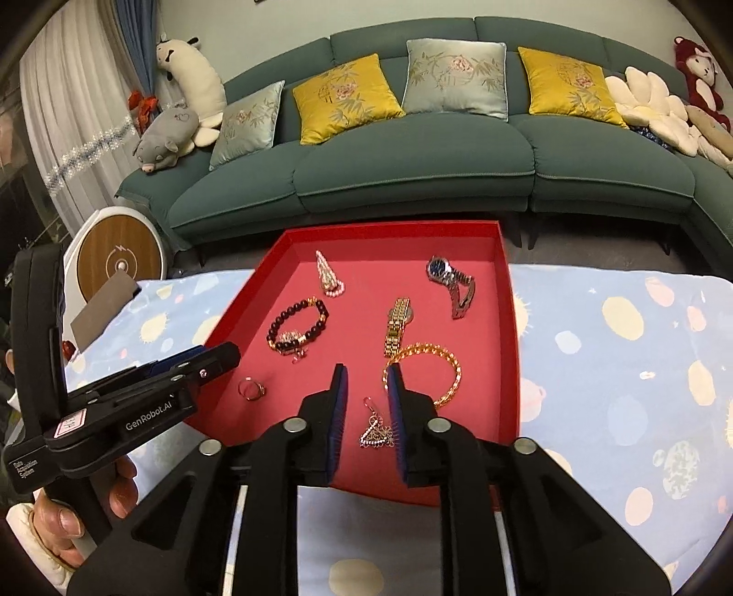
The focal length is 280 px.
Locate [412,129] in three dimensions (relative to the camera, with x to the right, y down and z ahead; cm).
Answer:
(14.4, -52.9, 76.8)

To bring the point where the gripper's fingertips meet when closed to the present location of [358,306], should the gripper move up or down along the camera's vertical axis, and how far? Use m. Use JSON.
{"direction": "up", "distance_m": 0.027}

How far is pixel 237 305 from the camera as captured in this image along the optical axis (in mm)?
254

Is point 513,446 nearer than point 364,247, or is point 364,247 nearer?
point 513,446

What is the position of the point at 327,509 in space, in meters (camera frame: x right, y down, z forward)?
(-0.026, 0.140, 0.147)

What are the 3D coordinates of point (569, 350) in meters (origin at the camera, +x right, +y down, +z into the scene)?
(0.165, 0.044, 0.184)

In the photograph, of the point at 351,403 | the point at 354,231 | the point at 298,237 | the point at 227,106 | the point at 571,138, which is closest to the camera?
the point at 351,403

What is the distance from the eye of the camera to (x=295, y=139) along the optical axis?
1126 mm

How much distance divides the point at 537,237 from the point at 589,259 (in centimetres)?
20.9

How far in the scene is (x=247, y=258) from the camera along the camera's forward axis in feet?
3.996

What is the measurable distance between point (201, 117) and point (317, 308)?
175.0cm

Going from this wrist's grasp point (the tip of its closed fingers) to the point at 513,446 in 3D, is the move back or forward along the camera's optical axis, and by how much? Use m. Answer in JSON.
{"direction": "back", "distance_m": 0.065}

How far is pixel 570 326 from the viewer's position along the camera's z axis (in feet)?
0.648

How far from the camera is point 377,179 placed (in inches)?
28.51

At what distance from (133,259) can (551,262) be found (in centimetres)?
162.2

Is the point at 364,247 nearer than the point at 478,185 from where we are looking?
Yes

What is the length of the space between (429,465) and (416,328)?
0.180m

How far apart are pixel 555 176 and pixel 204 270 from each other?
59.28 inches

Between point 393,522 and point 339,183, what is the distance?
78.8cm

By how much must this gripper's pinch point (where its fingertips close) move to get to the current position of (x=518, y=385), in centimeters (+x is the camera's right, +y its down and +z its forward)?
(8.3, 1.2, 0.5)

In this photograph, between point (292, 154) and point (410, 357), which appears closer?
point (410, 357)

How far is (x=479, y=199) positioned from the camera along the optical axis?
72.3 centimetres

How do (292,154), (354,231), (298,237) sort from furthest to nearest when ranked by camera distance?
1. (292,154)
2. (298,237)
3. (354,231)

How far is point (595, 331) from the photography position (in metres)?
0.186

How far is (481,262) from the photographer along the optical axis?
27.8cm

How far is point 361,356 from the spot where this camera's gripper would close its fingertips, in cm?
10.7

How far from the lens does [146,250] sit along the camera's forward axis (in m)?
0.979
